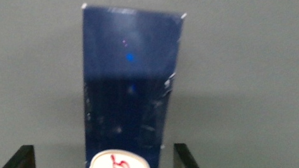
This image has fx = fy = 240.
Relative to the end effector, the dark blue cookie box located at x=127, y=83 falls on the right.
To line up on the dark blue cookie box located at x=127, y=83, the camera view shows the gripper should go up.
